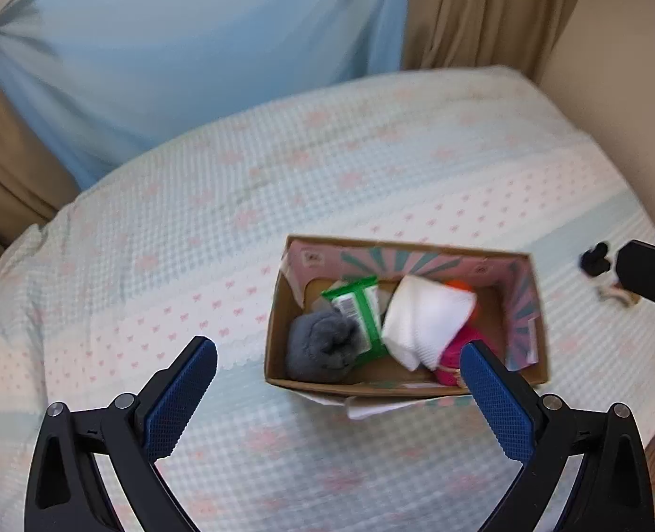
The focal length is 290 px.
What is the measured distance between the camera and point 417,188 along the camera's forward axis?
1.596 feet

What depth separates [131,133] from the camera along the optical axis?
0.681 meters

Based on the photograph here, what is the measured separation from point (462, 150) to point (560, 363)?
445 millimetres

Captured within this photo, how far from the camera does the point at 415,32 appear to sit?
1.988 ft

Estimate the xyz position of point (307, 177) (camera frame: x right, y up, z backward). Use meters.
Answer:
(-0.037, 0.161, -0.513)

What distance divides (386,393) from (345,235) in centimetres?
26.3

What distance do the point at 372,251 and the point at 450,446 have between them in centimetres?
28.0

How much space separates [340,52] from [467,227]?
69.6 cm

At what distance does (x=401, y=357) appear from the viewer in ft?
1.145

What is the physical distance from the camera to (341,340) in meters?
0.319

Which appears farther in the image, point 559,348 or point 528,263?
point 559,348

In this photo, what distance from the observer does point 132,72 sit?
532mm

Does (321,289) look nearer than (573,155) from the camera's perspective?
Yes

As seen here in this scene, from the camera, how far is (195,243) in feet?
1.553

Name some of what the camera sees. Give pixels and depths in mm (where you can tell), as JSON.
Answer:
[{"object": "grey rolled sock", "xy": [323, 347], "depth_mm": 300}, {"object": "cardboard box", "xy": [533, 299], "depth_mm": 290}, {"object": "green wipes packet", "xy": [358, 306], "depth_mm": 352}, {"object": "black scrunchie", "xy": [595, 260]}, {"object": "pink pouch", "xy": [448, 356], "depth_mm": 277}, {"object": "white folded cloth", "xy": [427, 321], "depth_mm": 334}]

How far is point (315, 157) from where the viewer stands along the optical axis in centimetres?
53.1

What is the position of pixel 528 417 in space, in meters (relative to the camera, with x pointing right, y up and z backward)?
(0.056, -0.043, -0.060)

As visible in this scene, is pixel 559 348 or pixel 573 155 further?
pixel 573 155
